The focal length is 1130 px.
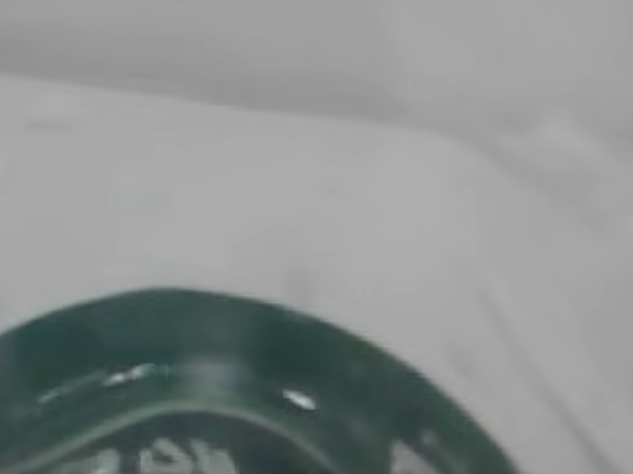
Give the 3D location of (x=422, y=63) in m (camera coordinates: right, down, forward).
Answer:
(0.037, -0.062, 0.415)

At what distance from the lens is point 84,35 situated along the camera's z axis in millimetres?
415

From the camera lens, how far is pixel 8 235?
1.027 feet

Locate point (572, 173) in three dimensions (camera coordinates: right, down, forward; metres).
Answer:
(0.083, -0.020, 0.385)

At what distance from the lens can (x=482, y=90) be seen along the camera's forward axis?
1.375ft

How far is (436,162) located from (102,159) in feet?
0.363

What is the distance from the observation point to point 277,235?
1.106ft

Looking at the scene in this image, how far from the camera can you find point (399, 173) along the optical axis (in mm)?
376

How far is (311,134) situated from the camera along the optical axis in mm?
394

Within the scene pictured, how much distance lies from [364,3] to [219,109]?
0.204 feet

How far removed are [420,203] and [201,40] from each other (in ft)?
0.358

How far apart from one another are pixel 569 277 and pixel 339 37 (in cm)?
13.0

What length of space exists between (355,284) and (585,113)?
0.473 feet

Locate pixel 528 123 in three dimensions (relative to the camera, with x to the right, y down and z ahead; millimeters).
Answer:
(74, -40, 418)

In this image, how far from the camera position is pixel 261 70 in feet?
1.370

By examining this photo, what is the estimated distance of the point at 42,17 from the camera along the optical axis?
0.412 metres

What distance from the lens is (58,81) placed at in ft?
1.340

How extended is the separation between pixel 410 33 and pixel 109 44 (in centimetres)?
10.9
